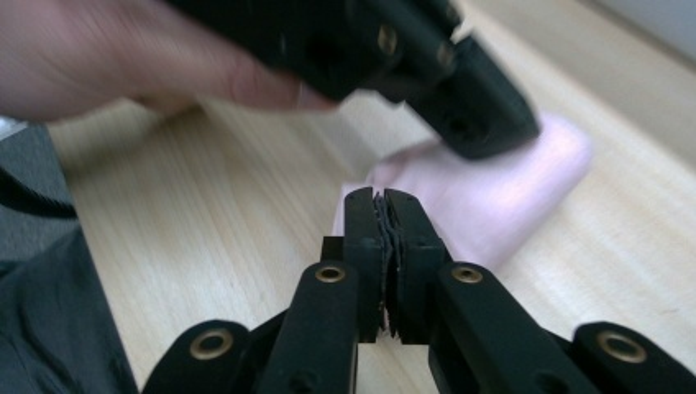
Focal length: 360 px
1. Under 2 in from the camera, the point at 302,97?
no
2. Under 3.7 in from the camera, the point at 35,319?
no
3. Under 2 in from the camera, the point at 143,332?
no
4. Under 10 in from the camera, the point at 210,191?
yes
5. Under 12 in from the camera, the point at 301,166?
yes
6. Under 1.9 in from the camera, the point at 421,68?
no
